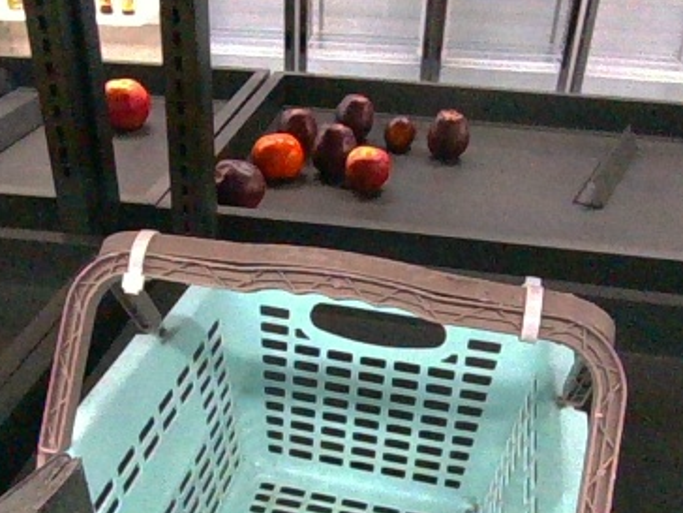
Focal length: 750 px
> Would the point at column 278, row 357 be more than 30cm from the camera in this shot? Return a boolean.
True
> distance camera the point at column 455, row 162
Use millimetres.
1405mm or so.
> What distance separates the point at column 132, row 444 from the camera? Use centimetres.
Maybe 45.7cm.
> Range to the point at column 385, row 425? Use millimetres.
618mm.
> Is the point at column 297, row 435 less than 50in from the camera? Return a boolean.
True
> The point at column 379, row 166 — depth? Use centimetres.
Depth: 122.9cm.
